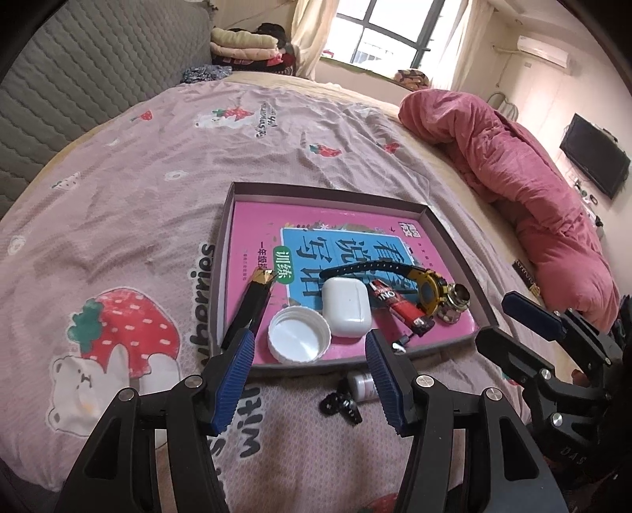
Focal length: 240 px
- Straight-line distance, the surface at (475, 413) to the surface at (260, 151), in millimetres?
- roughly 463 mm
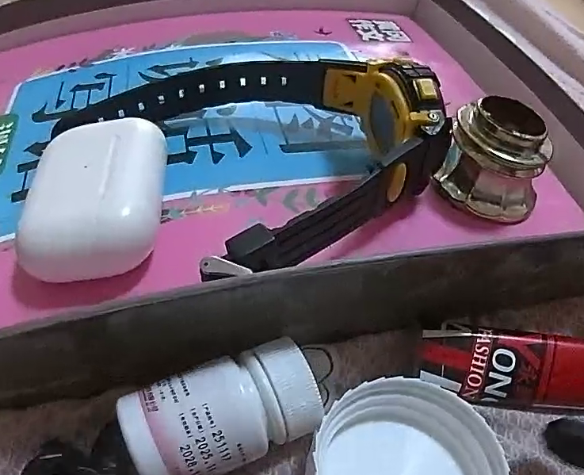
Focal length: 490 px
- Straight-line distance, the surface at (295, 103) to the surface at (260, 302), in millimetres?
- roughly 118 mm
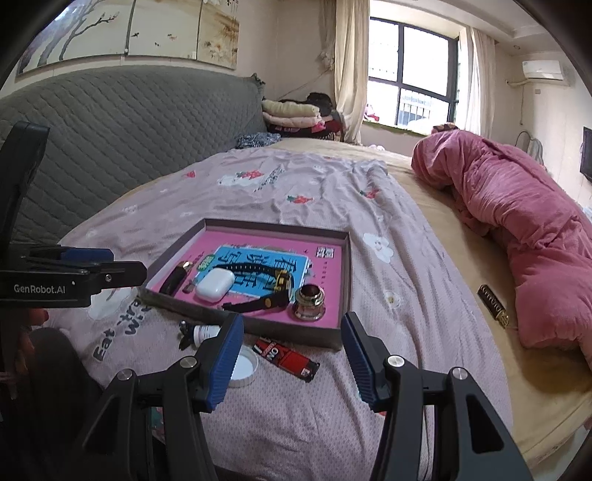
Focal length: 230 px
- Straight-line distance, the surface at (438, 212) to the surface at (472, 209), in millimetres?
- roughly 128 mm
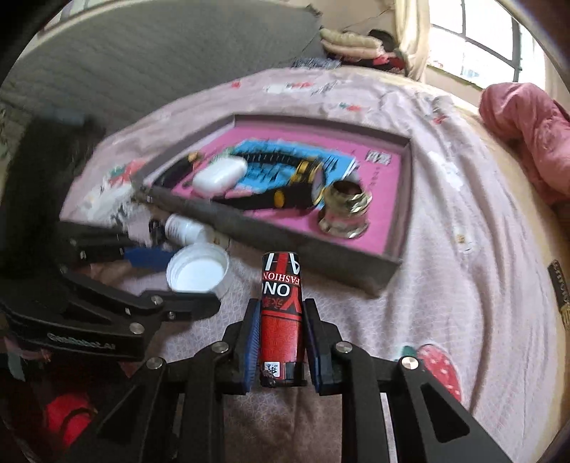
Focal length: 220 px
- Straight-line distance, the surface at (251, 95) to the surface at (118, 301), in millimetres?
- roughly 619 mm
